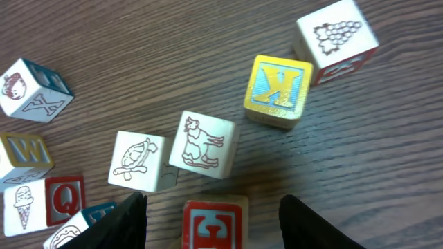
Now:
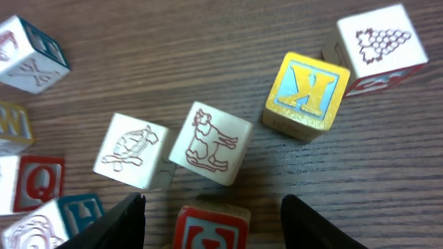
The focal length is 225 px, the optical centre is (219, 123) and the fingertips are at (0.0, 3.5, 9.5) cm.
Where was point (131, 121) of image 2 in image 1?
[132, 136]
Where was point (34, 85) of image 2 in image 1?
[45, 115]
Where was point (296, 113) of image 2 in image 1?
[271, 108]
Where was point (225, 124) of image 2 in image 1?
[212, 127]
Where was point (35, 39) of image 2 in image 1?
[39, 75]
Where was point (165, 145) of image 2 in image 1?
[164, 152]
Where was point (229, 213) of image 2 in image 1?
[225, 201]
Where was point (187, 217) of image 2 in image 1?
[191, 209]
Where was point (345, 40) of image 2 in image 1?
[305, 36]
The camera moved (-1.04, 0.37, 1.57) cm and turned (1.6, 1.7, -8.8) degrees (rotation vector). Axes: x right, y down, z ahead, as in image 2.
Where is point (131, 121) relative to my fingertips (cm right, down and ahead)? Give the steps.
Same point in image 1: (132, 136)
Lens distortion: small
Without the rotation = (132, 136) rotated by (-1.6, -1.7, 8.8) degrees = (123, 128)
Disparity in x = 123 - 131 = -8 px, too small to triangulate
Estimated depth ≈ 10.8 cm
Right of the camera = (x - centre x) * depth / focal length = (131 - 219) * 10.8 / 225 = -4.2 cm
Down from the camera = (y - centre y) * depth / focal length = (121 - 123) * 10.8 / 225 = -0.1 cm
Offset = (right, down, depth) - fingertips = (-4.2, -0.1, 10.8) - (0.0, 3.5, 9.5) = (-4.2, -3.6, 1.3) cm
Would the fingertips close on that exact spot? no
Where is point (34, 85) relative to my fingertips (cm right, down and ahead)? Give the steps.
Same point in image 1: (45, 115)
Lens distortion: small
Without the rotation = (45, 115) rotated by (-1.6, -1.7, 8.8) degrees = (37, 94)
Disparity in y = 94 - 85 = 9 px, too small to triangulate
Estimated depth ≈ 14.9 cm
Right of the camera ≈ -12.4 cm
Down from the camera ≈ -2.6 cm
Offset = (right, down, depth) - fingertips = (-12.4, -2.6, 14.9) - (0.0, 3.5, 9.5) = (-12.4, -6.1, 5.4) cm
Would the fingertips close on that exact spot? no
